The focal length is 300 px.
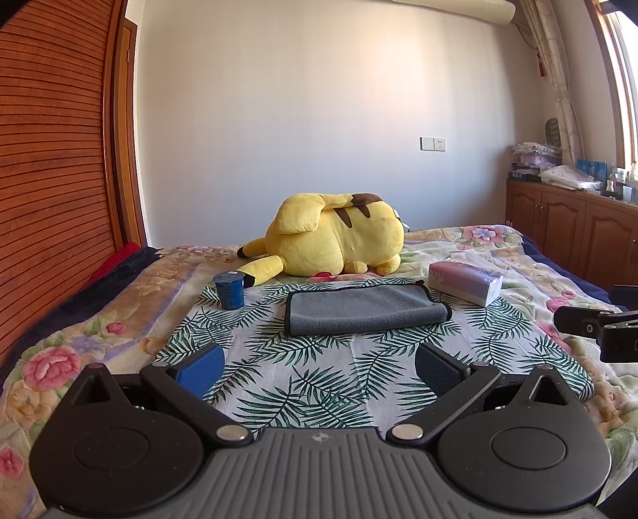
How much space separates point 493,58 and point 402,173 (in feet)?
3.777

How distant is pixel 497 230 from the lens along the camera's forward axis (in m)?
1.039

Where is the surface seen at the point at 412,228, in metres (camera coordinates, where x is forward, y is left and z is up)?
(1.816, -0.572, 0.304)

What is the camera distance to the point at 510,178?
1636mm

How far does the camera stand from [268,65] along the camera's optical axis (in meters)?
1.428

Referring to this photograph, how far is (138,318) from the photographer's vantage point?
1.791 feet

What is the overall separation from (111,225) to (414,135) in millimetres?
1647

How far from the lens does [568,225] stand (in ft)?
3.775

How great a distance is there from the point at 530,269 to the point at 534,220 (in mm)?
1012

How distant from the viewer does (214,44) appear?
52.87 inches

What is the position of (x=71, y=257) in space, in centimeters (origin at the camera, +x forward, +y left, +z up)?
(58.0, 66.6, 5.1)

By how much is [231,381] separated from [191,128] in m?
1.724

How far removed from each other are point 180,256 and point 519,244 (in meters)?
1.219

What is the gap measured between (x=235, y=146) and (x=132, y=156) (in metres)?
0.702

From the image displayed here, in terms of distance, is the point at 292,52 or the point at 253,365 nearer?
the point at 253,365

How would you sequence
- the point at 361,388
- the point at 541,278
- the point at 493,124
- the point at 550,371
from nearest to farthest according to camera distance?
the point at 550,371, the point at 361,388, the point at 541,278, the point at 493,124

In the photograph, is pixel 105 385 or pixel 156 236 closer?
pixel 105 385

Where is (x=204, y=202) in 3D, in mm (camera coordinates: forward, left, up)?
(1724, 736, 465)

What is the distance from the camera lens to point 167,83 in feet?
4.640

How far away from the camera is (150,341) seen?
1.613ft

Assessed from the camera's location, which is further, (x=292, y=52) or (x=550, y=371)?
(x=292, y=52)

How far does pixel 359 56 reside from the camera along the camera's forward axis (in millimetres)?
1422

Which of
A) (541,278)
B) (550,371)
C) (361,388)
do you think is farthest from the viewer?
(541,278)
